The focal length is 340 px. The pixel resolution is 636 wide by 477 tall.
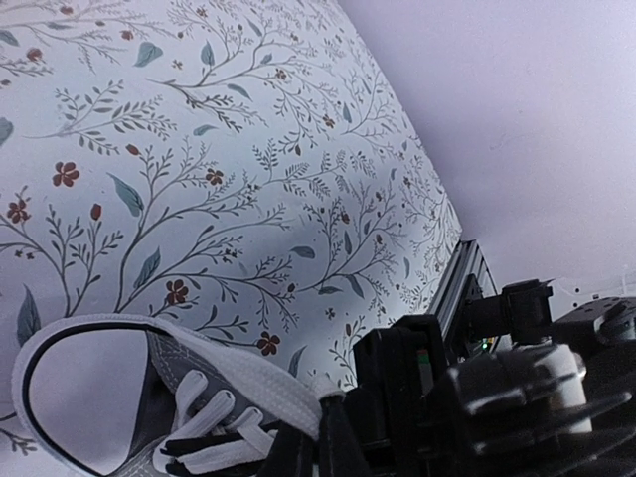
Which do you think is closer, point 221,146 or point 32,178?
point 32,178

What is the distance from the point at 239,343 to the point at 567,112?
0.609m

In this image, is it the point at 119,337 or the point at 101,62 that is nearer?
the point at 119,337

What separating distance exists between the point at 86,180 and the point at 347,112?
0.318 m

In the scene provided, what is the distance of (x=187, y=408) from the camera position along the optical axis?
0.138 metres

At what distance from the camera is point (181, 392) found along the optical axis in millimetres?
142

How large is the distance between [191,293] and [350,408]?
130 millimetres

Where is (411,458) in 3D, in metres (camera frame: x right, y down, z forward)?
(0.030, 0.071, 0.088)

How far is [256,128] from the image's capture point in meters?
0.278

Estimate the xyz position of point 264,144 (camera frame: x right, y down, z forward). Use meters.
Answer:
(-0.043, -0.076, 0.280)

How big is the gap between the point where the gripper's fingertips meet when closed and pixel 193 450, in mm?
50

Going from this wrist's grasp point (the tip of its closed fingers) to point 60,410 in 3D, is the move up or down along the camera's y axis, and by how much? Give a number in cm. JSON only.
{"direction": "down", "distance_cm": 3.6}

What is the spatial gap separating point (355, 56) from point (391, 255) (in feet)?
1.083

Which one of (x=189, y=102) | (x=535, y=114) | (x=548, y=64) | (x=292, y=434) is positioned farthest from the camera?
(x=535, y=114)

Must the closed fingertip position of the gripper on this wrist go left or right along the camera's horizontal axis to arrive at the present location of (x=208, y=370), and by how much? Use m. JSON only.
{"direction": "left", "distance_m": 0.052}

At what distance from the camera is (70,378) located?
0.129 metres

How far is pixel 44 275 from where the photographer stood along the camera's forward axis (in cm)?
13.3

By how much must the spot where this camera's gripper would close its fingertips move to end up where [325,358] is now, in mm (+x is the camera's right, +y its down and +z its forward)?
(8, 46, 162)

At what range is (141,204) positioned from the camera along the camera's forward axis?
0.609 ft

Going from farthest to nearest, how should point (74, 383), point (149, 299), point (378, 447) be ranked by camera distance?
point (149, 299)
point (74, 383)
point (378, 447)

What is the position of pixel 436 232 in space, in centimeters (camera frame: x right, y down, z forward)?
(18.4, -0.3, 49.2)

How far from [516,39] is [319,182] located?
1.487 feet

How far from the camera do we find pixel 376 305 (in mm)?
325

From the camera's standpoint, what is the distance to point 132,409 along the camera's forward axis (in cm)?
14.2

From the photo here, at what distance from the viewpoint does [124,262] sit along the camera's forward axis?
0.168 metres

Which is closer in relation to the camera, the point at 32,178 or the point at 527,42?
the point at 32,178

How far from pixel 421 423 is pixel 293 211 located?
0.210 m
